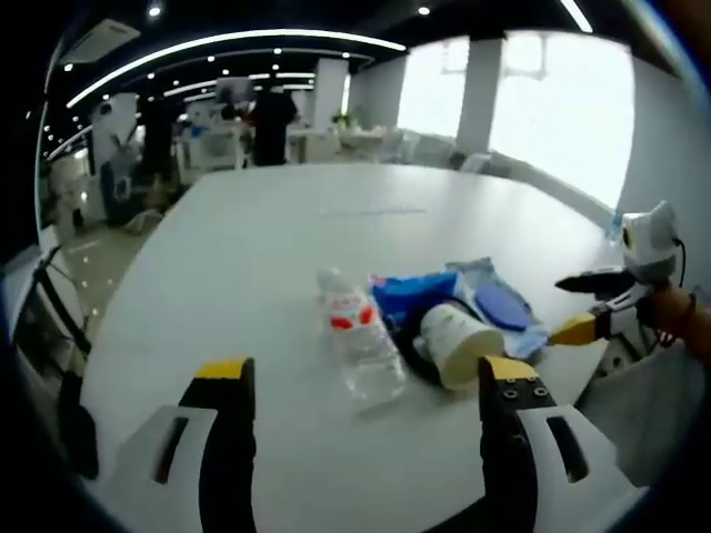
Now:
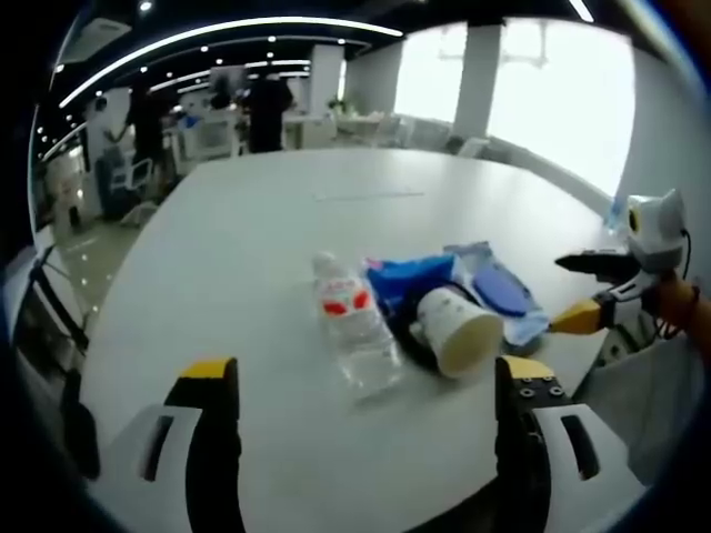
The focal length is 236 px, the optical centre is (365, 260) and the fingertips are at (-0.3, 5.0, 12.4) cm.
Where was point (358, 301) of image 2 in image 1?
[364, 316]
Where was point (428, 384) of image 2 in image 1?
[431, 396]
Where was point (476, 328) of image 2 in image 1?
[477, 342]
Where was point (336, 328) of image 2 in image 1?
[341, 341]
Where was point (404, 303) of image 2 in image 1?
[408, 319]
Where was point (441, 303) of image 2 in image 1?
[444, 319]
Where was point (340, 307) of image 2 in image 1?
[346, 322]
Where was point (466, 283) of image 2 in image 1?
[467, 299]
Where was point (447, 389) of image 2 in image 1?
[449, 401]
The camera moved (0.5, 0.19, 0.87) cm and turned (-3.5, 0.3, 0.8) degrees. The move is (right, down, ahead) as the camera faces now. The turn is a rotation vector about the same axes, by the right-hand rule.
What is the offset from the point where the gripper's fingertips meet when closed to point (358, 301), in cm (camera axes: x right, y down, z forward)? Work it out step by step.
In image 1: (364, 316)
Lens distortion: small
Without the rotation = (364, 316) rotated by (3.5, -0.3, -0.8) degrees = (363, 301)
Parallax in x = 363 - 358 = 5 px, too small to triangulate
Estimated depth: about 21.9 cm
Right of the camera = (x - centre x) * depth / focal length = (358 - 365) * 21.9 / 236 = -0.6 cm
Down from the camera = (y - centre y) * depth / focal length = (301 - 260) * 21.9 / 236 = 3.8 cm
From the fingertips = (right, down, depth) - fingertips = (-0.6, 3.8, 21.9) - (-0.3, 5.0, 12.4) = (-0.3, -1.2, 9.5) cm
Between the fingers? no
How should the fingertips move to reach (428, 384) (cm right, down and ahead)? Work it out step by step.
In image 1: (431, 396)
Lens distortion: too large to triangulate
Estimated depth: about 20.8 cm
Right of the camera: about 6.3 cm
Down from the camera: about 12.6 cm
From the fingertips = (right, down, depth) - fingertips = (6.3, 12.6, 20.8) - (-0.3, 5.0, 12.4) = (6.6, 7.6, 8.4) cm
Between the fingers? no
